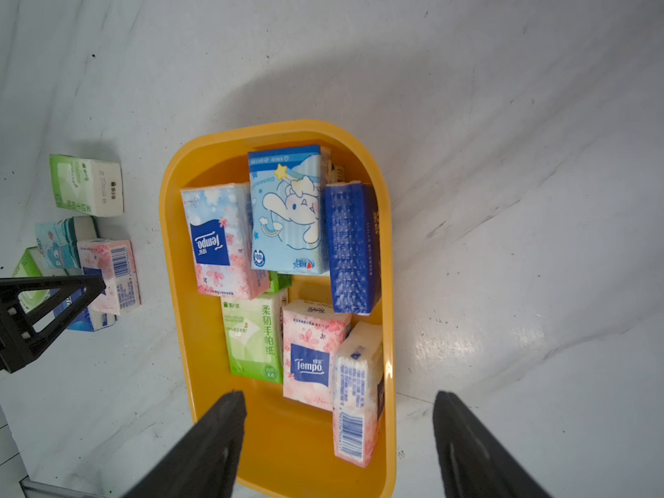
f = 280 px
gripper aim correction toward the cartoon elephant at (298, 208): left by 26 mm, then up by 34 mm
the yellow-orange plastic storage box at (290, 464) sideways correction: left by 41 mm
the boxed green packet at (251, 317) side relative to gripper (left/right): left
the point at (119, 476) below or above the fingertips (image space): below
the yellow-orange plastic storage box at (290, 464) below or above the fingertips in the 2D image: below
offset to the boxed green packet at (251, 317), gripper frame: left by 74 mm, then down by 61 mm, then forward by 118 mm
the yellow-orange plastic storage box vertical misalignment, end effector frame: down by 158 mm
